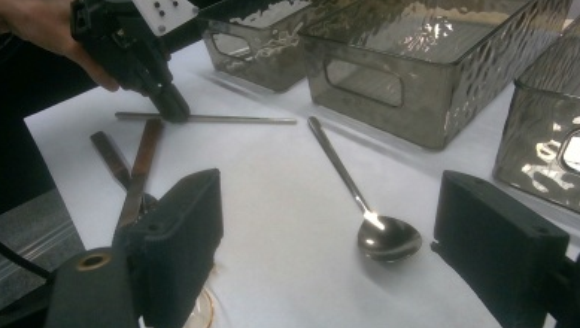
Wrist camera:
is the spoon at 372,218 closer than 480 millimeters to the camera
(Y/N)
Y
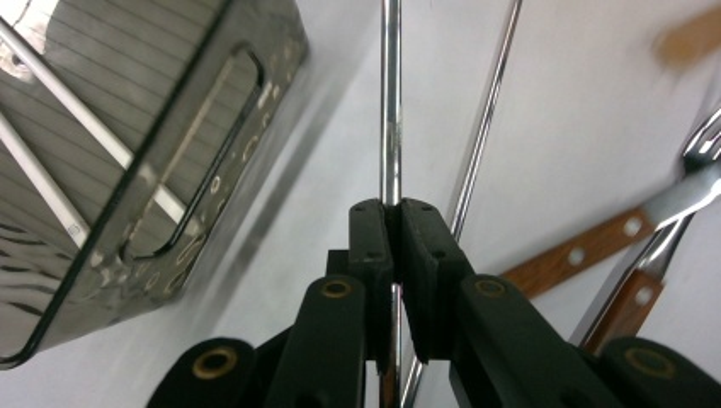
is the surface at 107,228 closer than 60 millimeters to the camera
(Y/N)
N
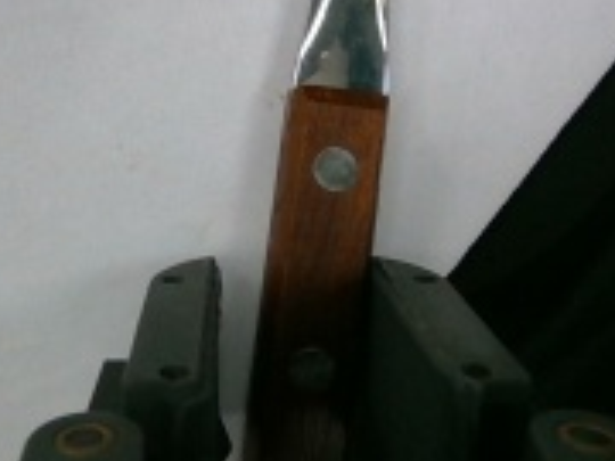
is the fork at 316,356 closer than 140 millimeters to the camera
(Y/N)
Y
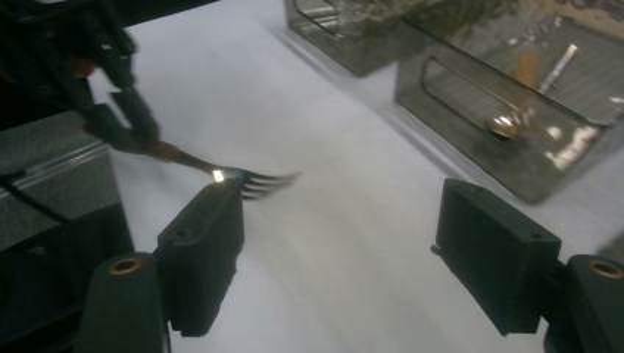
is the surface at 56,131 closer than 3000 millimeters to the camera
(Y/N)
Y
